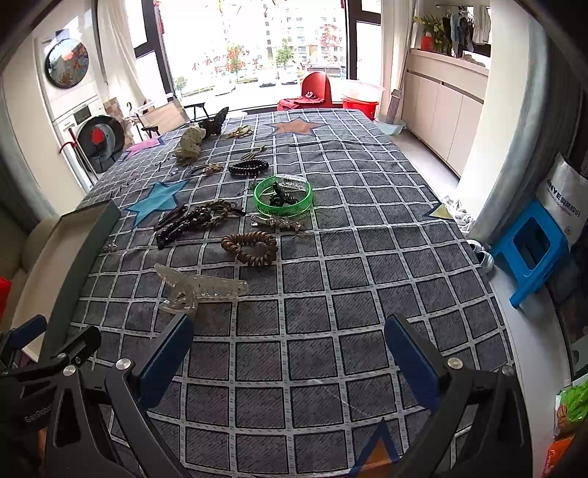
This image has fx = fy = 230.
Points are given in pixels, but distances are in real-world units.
| the spot at (398,202) distance from the spot at (211,334) | 26.9 centimeters |
| the spot at (319,149)–the spot at (217,146) distance | 22.0 centimeters |
| estimated depth of the spot at (319,149) | 37.6 centimeters |
| the spot at (182,392) depth (from camera) | 14.6 centimeters |
| less depth (the spot at (217,146) vs the spot at (452,141)) | the spot at (217,146) |
| the spot at (398,202) distance from lens | 27.1 centimeters |
